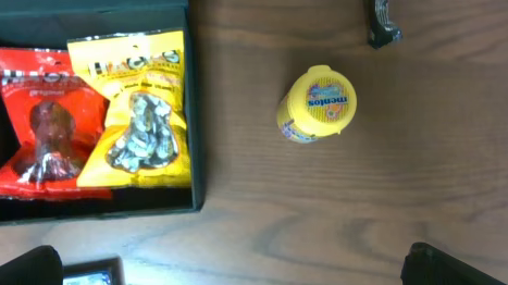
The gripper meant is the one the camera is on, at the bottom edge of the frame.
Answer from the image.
**Question:** How should I move, left or right, to get my gripper in line with the yellow-lidded tub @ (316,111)?
1) left
2) right
**Answer:** 2

**Question:** Where does the red packet sit laterally compared with the fingertips?
1) 162mm to the left
2) 162mm to the right
**Answer:** 1

**Question:** how far till the fingertips are even with the red packet
1) 340mm
2) 163mm
3) 235mm
**Answer:** 3

**Question:** Tell me whether the jaws would still fall short of the yellow-lidded tub once pushed 350mm along their axis.
1) No
2) Yes
**Answer:** 1

